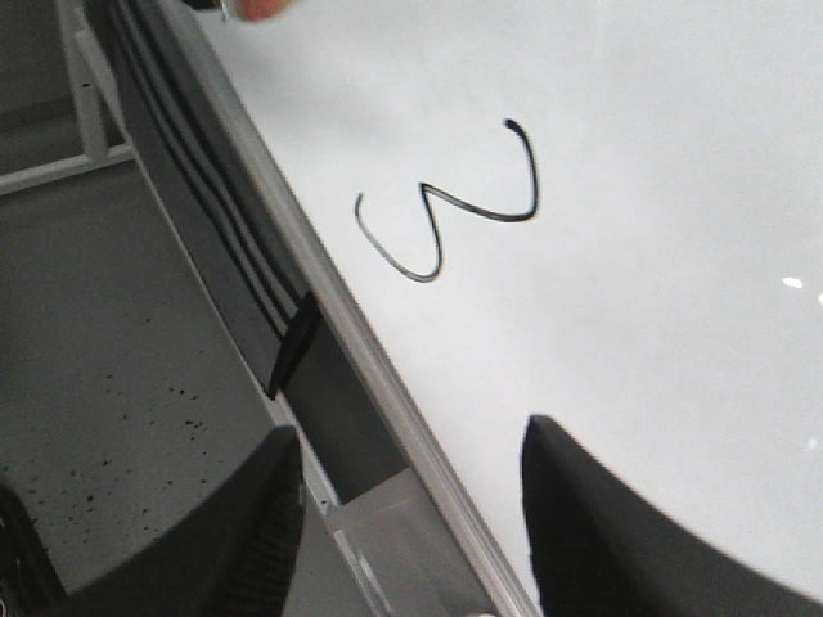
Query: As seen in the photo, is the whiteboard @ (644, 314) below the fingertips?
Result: No.
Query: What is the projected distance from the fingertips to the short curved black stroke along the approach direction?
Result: 21.4 cm along the approach axis.
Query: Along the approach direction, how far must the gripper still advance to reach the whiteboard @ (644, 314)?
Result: 14.6 cm or so.
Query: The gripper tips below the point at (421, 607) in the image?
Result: No.
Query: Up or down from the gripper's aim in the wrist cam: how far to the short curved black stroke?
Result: The short curved black stroke is 1.0 cm up.
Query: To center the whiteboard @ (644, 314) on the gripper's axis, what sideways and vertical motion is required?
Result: Go 9.8 cm to the right and 3.0 cm down.
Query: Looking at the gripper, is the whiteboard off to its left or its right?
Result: The whiteboard? right.
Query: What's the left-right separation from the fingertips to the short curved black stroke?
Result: Maybe 0.8 cm to the right.
